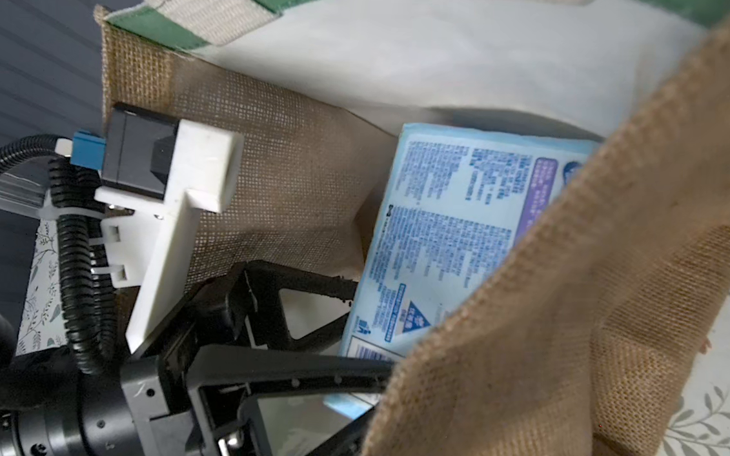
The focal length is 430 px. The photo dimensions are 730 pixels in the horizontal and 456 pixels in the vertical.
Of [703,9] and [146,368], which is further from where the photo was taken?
[146,368]

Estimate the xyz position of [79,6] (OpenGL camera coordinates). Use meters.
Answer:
(-0.283, 0.203, -0.448)

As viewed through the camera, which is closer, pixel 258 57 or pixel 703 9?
pixel 703 9

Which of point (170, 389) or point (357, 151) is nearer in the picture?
point (170, 389)

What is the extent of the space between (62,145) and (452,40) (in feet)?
0.478

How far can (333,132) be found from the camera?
22.5cm

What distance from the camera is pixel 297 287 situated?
0.710 feet

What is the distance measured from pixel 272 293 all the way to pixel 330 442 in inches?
2.88

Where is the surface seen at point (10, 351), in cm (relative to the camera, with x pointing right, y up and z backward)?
(-13.8, -4.5, -16.8)

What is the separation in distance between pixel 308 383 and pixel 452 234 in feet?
0.257

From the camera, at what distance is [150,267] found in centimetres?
16.0

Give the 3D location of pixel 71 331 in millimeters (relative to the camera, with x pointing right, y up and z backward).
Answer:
(-111, -37, -165)

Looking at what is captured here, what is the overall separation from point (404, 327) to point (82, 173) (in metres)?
0.137

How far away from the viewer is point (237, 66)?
0.185 meters

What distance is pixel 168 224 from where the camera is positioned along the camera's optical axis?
6.26 inches

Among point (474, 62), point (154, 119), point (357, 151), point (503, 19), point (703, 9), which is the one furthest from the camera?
point (357, 151)

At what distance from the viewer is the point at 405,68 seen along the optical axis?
15.4 centimetres

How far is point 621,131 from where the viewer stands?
6.6cm

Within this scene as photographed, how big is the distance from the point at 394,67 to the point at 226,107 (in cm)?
7.9

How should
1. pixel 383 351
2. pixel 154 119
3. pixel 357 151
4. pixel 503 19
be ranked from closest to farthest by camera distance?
pixel 503 19, pixel 154 119, pixel 383 351, pixel 357 151

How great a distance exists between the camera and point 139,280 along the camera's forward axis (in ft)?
0.563

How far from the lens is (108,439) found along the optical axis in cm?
16.3
